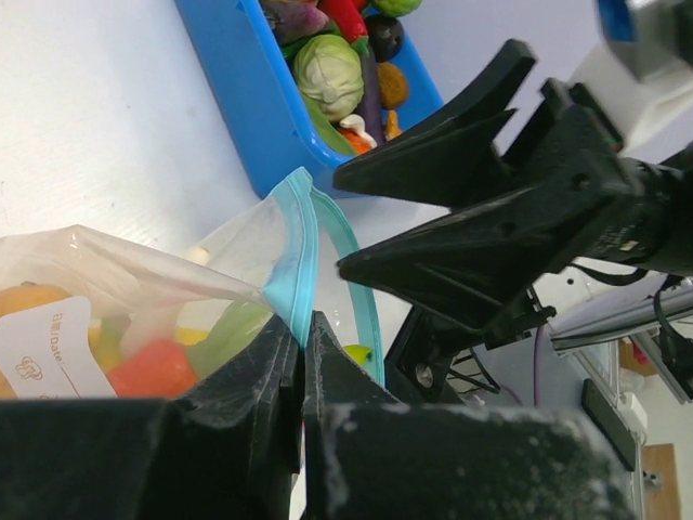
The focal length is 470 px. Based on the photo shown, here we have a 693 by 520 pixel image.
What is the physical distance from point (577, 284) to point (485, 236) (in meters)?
0.354

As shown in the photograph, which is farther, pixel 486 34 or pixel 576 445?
pixel 486 34

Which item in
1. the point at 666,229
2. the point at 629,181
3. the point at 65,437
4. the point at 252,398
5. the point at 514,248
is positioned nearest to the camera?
the point at 65,437

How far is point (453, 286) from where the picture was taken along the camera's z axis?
23.6 centimetres

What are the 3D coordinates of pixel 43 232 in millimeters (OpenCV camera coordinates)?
(-231, -21, 343)

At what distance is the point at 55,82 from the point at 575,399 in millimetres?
885

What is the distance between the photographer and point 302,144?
0.427 metres

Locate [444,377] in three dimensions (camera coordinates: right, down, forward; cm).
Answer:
(12.2, 14.8, 59.6)

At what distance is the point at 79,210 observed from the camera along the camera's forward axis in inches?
14.63

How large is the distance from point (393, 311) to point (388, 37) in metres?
0.358

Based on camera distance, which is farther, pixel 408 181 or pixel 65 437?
pixel 408 181

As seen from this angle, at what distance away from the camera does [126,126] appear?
43.7 cm

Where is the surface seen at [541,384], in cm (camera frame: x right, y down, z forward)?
(31.5, 20.1, 77.3)

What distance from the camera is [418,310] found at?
2.055 ft

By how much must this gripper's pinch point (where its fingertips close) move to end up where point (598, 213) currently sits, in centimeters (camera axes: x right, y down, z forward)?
(10.9, -3.6, 3.5)

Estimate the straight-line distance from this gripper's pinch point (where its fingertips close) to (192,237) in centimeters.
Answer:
31.8

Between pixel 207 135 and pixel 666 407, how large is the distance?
2743 millimetres

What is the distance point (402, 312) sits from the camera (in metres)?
0.608

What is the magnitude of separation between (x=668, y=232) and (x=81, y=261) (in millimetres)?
364

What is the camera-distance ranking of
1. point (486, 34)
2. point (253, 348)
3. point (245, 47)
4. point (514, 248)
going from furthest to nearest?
point (486, 34), point (245, 47), point (514, 248), point (253, 348)

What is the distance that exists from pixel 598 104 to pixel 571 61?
0.581 meters

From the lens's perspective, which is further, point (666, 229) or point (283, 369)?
point (666, 229)

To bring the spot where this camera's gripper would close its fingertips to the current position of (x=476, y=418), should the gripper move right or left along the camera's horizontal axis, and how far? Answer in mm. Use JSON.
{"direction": "right", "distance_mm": 23}

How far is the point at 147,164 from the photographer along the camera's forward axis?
1.431 ft

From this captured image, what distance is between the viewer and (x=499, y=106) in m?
0.251

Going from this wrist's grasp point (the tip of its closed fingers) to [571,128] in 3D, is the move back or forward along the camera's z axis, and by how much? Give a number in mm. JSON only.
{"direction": "forward", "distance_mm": 60}

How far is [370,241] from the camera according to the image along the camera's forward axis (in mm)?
624
